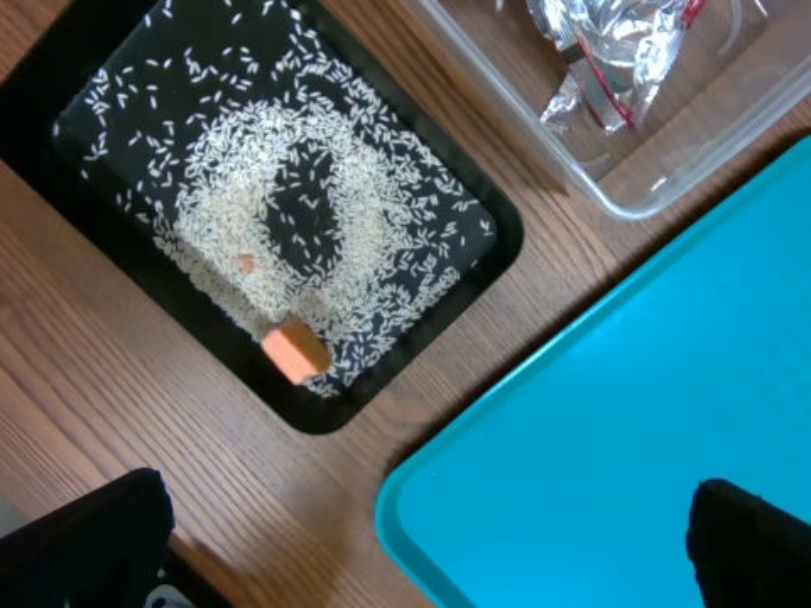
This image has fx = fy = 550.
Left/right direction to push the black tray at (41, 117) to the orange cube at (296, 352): right.
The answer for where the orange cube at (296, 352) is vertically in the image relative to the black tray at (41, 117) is down.
